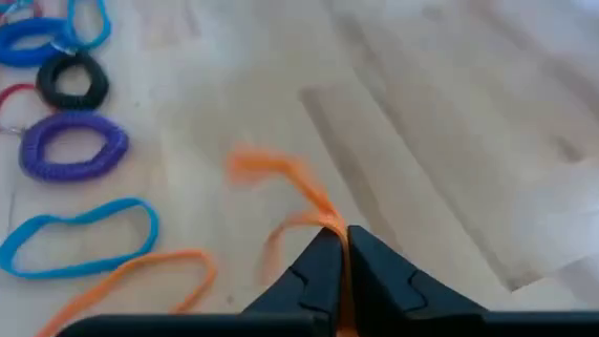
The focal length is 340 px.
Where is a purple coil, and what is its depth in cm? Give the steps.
Position in the image: (80, 171)
Edges: (21, 146), (127, 146)
Span in pixels = 127 - 21 = 106 px
True span ≈ 5.9 cm
Distance = focal length * true span / span in pixels = 340 * 5.9 / 106 = 18.9 cm
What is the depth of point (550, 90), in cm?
22.8
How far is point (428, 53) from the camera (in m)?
0.25
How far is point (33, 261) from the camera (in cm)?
16.3
